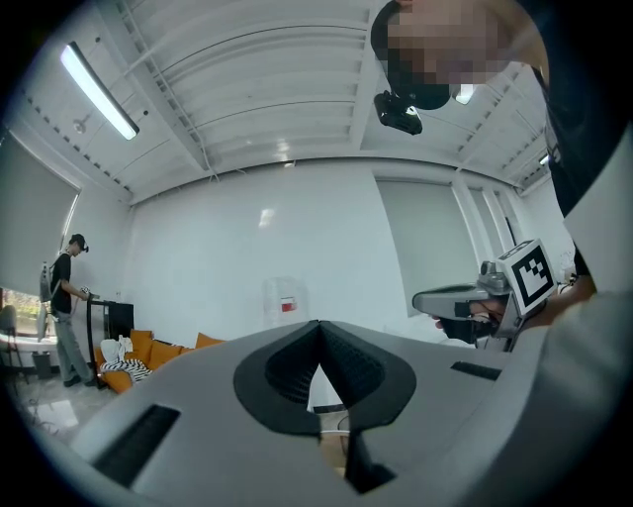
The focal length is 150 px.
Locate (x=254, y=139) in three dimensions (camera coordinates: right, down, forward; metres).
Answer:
(-0.729, -1.304, 1.457)

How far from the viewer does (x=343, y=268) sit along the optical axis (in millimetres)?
1384

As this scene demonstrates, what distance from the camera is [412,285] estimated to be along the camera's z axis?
1466 mm

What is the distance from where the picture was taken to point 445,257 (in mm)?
1568

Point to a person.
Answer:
(65, 307)

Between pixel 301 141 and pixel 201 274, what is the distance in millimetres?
1923

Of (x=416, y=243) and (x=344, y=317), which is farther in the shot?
(x=416, y=243)

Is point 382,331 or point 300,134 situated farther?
point 300,134

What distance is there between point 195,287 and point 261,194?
4.177ft

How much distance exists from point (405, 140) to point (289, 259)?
2155 millimetres

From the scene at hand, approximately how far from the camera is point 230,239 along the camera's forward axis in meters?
1.466

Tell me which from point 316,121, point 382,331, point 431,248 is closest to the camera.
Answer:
point 382,331

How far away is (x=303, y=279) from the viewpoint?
4.444ft

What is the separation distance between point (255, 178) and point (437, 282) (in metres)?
2.564

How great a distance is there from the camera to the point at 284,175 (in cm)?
170.0

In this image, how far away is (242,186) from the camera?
1.662m

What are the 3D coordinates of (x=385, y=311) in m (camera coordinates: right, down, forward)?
(0.646, 0.585, 1.269)

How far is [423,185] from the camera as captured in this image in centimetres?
189.7
